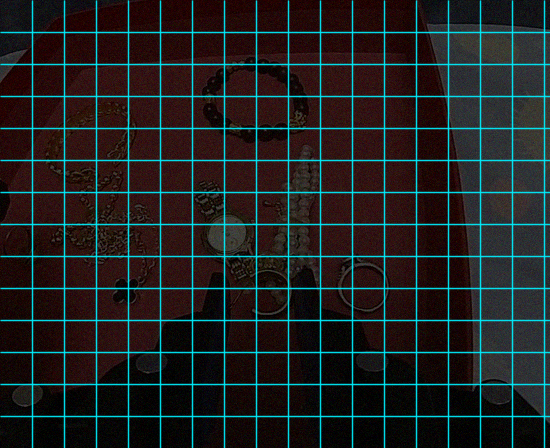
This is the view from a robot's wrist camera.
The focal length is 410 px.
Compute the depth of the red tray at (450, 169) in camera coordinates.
Around 0.122 meters
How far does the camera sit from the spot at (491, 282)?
Around 0.151 meters
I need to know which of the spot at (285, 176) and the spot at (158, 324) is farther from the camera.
The spot at (285, 176)
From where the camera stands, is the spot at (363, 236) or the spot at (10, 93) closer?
The spot at (363, 236)
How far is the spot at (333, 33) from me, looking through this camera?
Around 0.221 meters
